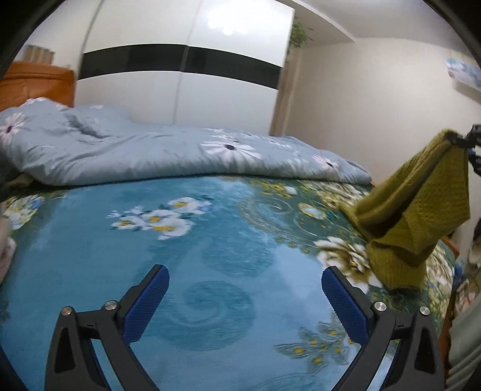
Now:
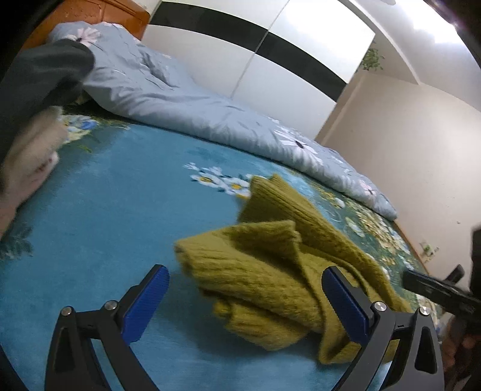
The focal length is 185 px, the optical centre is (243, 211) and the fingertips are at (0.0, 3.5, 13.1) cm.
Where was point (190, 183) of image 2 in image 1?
[111, 232]
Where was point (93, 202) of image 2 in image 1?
[39, 272]
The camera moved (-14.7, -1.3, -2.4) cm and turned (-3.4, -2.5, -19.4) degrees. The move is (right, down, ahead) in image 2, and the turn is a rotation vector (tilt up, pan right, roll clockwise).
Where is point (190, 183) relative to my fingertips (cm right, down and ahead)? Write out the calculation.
Match in image 1: (111, 232)
Lens distortion: too large to triangulate
Depth ~ 32.2 cm
Right of the camera ~ -9.7 cm
Down from the camera ~ -5.0 cm
Offset = (right, down, depth) - fingertips = (-9.7, -5.0, 32.2) - (0.0, 3.5, 13.1) = (-9.7, -8.5, 19.1) cm
Between the fingers? no
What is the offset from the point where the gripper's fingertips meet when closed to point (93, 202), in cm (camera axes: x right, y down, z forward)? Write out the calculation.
Match in image 1: (39, 272)
Lens distortion: too large to triangulate
Depth ~ 18.8 cm
Right of the camera ~ -20.3 cm
Down from the camera ~ -1.2 cm
Offset = (right, down, depth) - fingertips = (-20.3, -1.2, 18.8) - (0.0, 3.5, 13.1) = (-20.3, -4.7, 5.7) cm
Between the fingers? no
